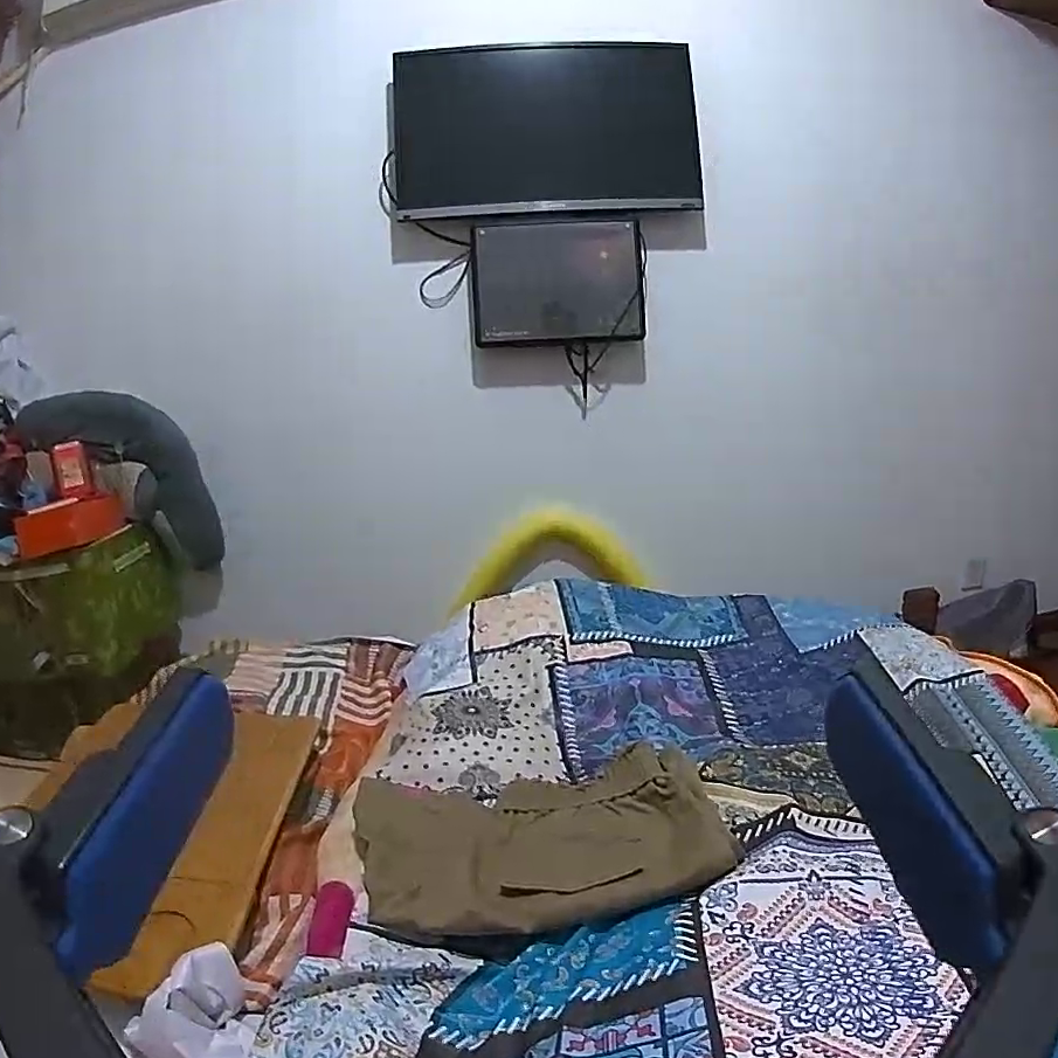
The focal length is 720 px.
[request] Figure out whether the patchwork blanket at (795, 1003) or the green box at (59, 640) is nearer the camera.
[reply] It looks like the patchwork blanket is nearer.
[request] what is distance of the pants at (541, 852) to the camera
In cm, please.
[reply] It's about 54.4 centimetres away.
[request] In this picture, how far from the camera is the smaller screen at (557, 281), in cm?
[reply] Looks like 160.4 centimetres.
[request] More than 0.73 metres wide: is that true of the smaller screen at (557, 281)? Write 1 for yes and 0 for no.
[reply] 0
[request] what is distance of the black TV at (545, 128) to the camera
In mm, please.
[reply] Estimated at 1553 millimetres.
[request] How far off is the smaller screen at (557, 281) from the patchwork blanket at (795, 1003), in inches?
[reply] Around 58.7 inches.
